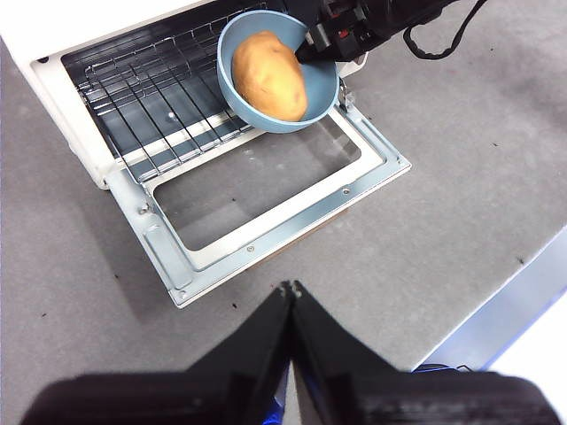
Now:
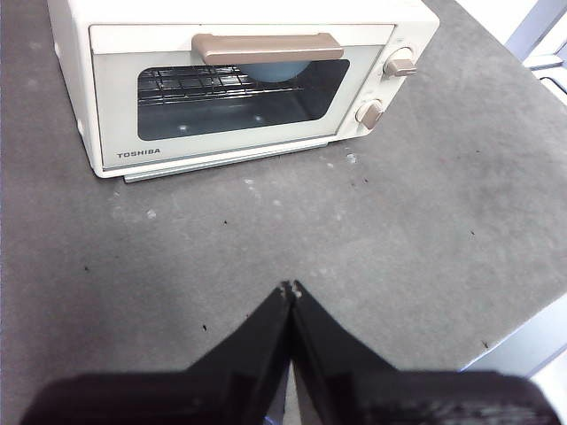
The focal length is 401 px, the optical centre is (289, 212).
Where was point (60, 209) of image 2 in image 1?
[81, 226]
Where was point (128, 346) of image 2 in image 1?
[170, 337]
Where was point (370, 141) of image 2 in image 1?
[368, 72]
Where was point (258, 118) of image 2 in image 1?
hidden
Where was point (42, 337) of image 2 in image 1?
[95, 345]
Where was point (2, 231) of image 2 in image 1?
[36, 260]
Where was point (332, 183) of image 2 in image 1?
[334, 131]
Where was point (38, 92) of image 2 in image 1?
[32, 118]
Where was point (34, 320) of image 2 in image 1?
[84, 332]
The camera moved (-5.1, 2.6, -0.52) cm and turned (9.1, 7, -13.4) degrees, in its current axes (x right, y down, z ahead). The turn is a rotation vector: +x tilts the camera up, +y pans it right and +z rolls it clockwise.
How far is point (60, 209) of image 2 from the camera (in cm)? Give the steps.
In image 1: (81, 226)
Lens distortion: small
Corrected for the turn = (81, 226) rotated by (-9.1, -7, 13.4) degrees = (7, 234)
Disparity in x = 7 − 60 = -53 px
Pixels from centre = 7 − 289 = -282 px
Depth = (focal length × move right − pixels from centre × move ahead) ÷ disparity = (401 × (-5.1) − (-282) × (-0.52)) ÷ (-53) = (-2045.1 − 146.64) ÷ (-53) = -2191.74 ÷ (-53) = 41.4 cm
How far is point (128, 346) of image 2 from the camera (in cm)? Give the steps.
In image 1: (170, 337)
Lens distortion: small
Corrected for the turn = (170, 337) rotated by (-9.1, -7, 13.4) degrees = (68, 378)
Disparity in x = 68 − 128 = -60 px
Pixels from centre = 68 − 289 = -221 px
Depth = (focal length × move right − pixels from centre × move ahead) ÷ disparity = (401 × (-5.1) − (-221) × (-0.52)) ÷ (-60) = (-2045.1 − 114.92) ÷ (-60) = -2160.02 ÷ (-60) = 36.0 cm
